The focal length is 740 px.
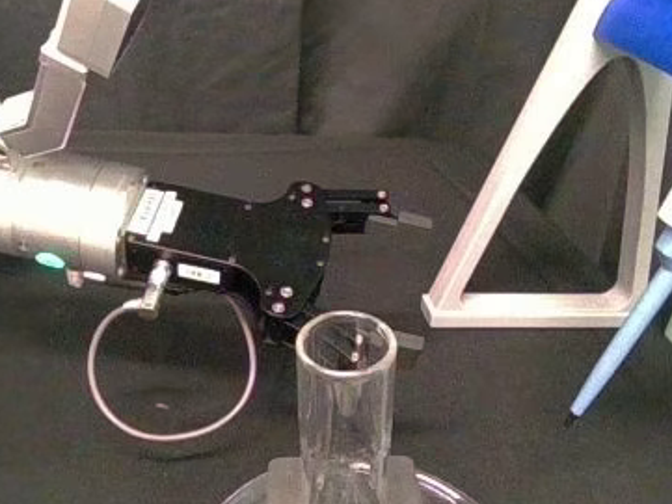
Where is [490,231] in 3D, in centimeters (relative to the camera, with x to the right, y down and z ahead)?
(10.1, -1.3, 49.1)

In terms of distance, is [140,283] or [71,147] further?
[71,147]

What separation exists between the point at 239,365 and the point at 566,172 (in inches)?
21.60

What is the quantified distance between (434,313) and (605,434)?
0.132m

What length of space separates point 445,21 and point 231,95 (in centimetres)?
23.5

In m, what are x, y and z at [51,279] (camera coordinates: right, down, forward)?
(-0.200, 0.020, 0.502)

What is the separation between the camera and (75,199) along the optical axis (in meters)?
0.338

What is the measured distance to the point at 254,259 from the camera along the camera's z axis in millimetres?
347

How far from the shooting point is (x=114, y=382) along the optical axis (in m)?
0.419

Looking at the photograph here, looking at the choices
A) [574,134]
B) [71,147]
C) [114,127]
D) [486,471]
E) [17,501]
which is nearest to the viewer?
[17,501]

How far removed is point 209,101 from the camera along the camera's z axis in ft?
2.509

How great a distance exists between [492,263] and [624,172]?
0.321m

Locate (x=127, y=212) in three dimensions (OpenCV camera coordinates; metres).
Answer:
(-0.100, -0.019, 0.344)

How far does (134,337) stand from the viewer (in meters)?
0.456

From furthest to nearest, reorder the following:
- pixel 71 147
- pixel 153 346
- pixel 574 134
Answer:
pixel 574 134
pixel 71 147
pixel 153 346

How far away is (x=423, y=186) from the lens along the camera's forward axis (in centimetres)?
72.8

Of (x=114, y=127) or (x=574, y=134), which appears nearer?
(x=114, y=127)

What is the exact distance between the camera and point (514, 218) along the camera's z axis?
67.9cm

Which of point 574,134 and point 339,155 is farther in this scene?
point 574,134

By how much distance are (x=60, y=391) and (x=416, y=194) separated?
403 millimetres

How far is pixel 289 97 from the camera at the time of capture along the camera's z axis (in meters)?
0.781

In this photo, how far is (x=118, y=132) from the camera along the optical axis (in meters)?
0.760

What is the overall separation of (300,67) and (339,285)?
1.023ft
